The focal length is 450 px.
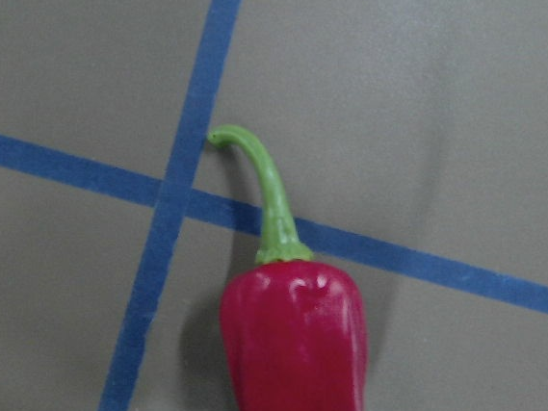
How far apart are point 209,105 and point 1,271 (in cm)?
8.9

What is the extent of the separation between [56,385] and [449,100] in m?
0.17

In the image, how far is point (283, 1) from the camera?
0.16 meters

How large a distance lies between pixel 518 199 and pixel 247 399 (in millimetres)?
120

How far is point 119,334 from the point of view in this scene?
5.95 inches

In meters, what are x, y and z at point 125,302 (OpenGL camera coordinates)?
(-0.050, -0.033, -0.151)

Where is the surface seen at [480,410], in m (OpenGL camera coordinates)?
(0.076, -0.076, -0.166)

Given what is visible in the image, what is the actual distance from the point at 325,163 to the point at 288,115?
0.02 metres

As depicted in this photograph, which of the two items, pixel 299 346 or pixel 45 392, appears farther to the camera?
pixel 45 392

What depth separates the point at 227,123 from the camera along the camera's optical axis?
6.07 inches

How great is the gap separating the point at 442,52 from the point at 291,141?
64 mm

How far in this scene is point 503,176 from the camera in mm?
165

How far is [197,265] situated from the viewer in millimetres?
154

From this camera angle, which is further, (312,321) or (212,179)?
(212,179)

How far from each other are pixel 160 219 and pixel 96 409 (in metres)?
0.07

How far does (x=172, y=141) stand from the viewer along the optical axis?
0.499ft

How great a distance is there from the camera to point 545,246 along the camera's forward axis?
16.8 cm

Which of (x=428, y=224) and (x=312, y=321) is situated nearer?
(x=312, y=321)

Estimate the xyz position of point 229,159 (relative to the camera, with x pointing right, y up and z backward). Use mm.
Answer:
(-15, 16, -154)

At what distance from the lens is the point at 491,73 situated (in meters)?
0.16

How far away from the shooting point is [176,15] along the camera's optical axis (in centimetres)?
15.2
